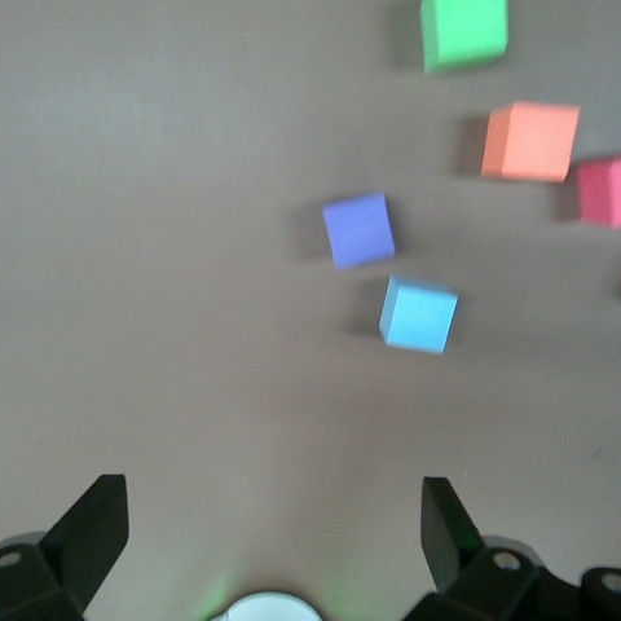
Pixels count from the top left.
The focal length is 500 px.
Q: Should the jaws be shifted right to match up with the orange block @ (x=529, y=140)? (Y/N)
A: Y
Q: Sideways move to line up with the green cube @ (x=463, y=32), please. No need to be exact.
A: 6 inches right or so.
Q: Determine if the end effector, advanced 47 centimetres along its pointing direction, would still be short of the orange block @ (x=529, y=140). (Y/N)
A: N
